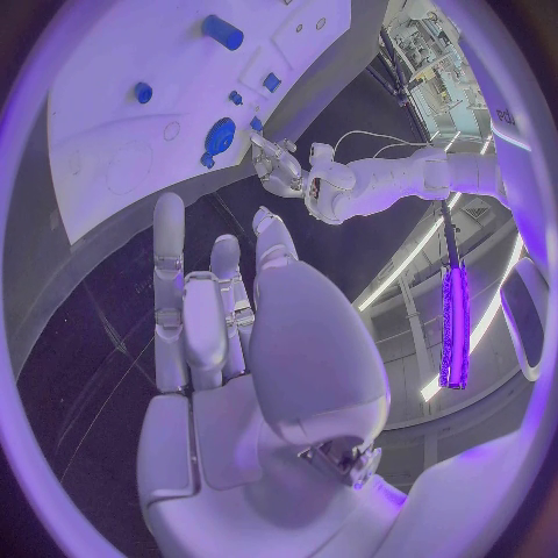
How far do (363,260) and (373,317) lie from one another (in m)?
2.037

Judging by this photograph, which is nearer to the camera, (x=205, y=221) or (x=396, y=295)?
(x=205, y=221)

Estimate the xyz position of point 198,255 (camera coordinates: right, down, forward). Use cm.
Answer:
(-39.0, -9.7, 74.5)

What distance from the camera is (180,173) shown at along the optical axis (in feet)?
0.705

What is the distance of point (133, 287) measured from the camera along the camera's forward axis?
0.509m

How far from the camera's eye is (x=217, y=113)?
0.175 meters

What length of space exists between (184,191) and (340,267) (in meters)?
1.169

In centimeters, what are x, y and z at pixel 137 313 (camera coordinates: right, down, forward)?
(-58.0, 11.8, 50.9)

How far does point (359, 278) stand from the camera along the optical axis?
1.214 metres

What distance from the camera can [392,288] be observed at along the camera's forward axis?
262.5 cm

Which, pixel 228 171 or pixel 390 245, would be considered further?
pixel 390 245

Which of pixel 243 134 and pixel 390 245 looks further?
pixel 390 245

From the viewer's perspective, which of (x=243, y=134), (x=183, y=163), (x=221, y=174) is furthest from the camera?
(x=221, y=174)

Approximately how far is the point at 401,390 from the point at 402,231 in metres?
2.045

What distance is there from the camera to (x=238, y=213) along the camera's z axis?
0.891m

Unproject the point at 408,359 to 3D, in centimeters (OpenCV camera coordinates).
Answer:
(218.4, 105.6, 185.9)

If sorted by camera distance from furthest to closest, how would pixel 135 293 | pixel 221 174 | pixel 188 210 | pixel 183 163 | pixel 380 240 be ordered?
pixel 380 240 > pixel 188 210 > pixel 135 293 > pixel 221 174 > pixel 183 163

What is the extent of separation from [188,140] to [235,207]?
73.6 cm

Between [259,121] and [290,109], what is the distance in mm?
150

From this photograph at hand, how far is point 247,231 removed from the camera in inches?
36.23

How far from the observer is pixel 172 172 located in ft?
0.637

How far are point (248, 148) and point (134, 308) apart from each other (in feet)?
2.165

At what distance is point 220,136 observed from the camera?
0.204m
